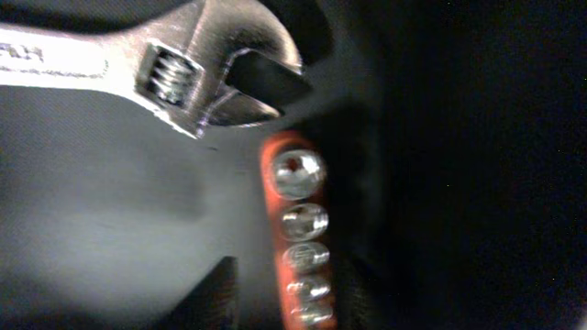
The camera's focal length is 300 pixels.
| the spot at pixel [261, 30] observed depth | 89 millimetres |
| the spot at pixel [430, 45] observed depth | 103 millimetres |
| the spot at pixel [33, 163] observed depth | 98 millimetres |
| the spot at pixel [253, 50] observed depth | 92 millimetres |
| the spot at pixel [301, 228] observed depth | 101 millimetres |
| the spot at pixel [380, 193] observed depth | 122 millimetres |
